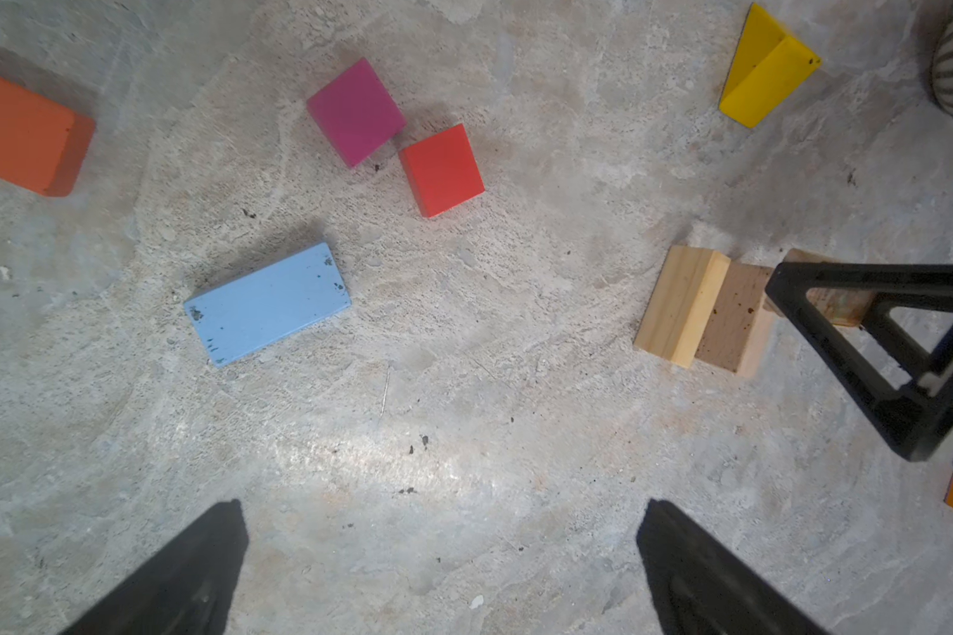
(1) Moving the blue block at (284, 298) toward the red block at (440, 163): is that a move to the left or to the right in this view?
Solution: right
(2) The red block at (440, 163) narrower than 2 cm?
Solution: no
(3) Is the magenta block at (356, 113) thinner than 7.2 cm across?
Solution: yes
